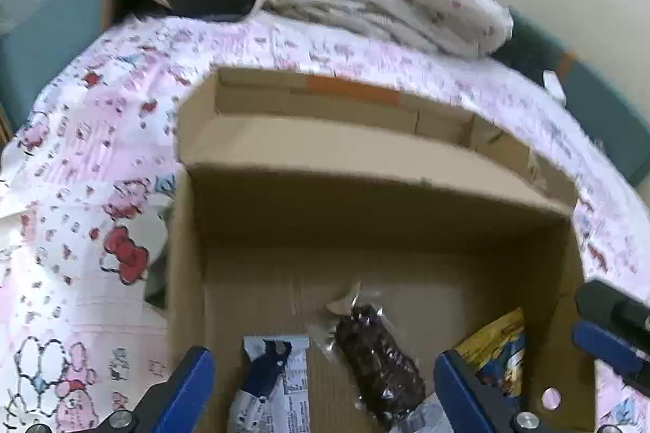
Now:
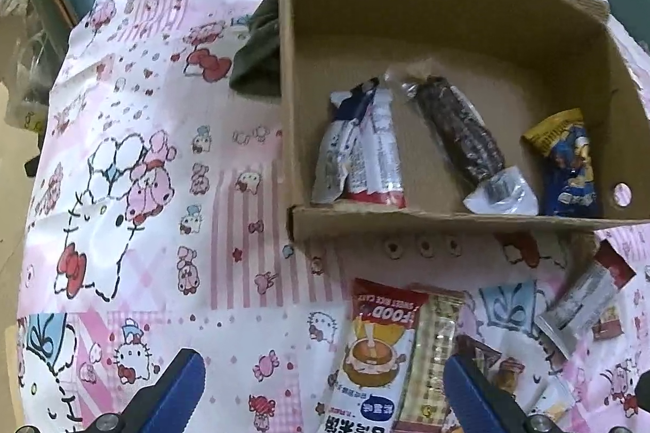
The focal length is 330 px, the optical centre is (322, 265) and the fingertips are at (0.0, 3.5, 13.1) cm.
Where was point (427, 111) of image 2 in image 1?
[347, 353]
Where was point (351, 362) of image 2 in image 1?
out of view
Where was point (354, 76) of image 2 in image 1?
[271, 309]
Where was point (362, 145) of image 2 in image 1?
[272, 410]
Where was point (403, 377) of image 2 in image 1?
out of view
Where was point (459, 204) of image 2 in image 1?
out of view
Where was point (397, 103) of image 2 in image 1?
[314, 347]
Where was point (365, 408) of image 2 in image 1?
out of view
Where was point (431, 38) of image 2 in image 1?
[364, 242]
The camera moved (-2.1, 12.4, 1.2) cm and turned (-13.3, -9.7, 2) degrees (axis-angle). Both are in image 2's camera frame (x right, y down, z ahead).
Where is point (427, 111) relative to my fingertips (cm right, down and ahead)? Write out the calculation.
Match in image 1: (347, 353)
Lens distortion: too large to triangulate
Depth by eye ≈ 22.1 cm
Right of the camera ≈ 7.9 cm
Down from the camera ≈ -11.7 cm
Offset = (right, down, depth) - fingertips = (7.9, -11.7, 22.1) - (0.0, 3.5, 13.1) = (7.9, -15.2, 9.0) cm
Is that point where the fingertips would close? no
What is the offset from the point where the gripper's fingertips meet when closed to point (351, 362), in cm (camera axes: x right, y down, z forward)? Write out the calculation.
Match in image 1: out of view, so can't triangulate
Depth by eye ≈ 17.3 cm
Right of the camera ≈ 1.6 cm
Down from the camera ≈ 5.3 cm
Offset = (right, down, depth) - fingertips = (1.6, 5.3, 17.3) - (0.0, 3.5, 13.1) = (1.6, 1.8, 4.2) cm
Is that point where the fingertips would close? no
